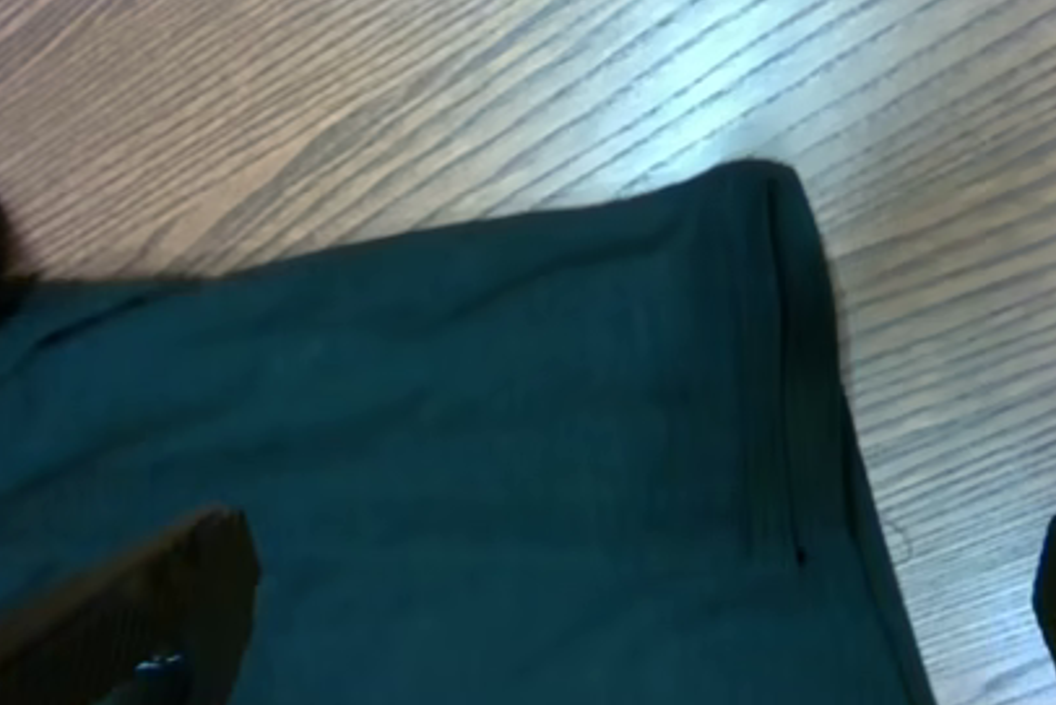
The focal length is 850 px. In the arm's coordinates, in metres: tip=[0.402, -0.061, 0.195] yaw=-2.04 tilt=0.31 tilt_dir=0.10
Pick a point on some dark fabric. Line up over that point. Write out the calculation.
Dark fabric: at (511, 414)
Where the gripper would land: (749, 249)
Gap right in the picture: about -0.086 m
Gap up in the picture: about -0.067 m
Picture right, in the arm's axes = (cos(yaw), sin(yaw)) = (cos(-2.04), sin(-2.04)) = (-0.452, -0.892)
Picture up, in the arm's axes = (-sin(yaw), cos(yaw)) = (0.892, -0.452)
Move = gap right * picture right + gap up * picture up = -0.086 * (-0.452, -0.892) + (-0.067) * (0.892, -0.452) = (-0.021, 0.107) m
Goal = tip + move = (0.402, -0.061) + (-0.021, 0.107) = (0.381, 0.046) m
Length of the move = sqrt((-0.021)^2 + 0.107^2) = 0.109 m
Lined up already (within 0.02 m)? 0.109 >= 0.02, so no
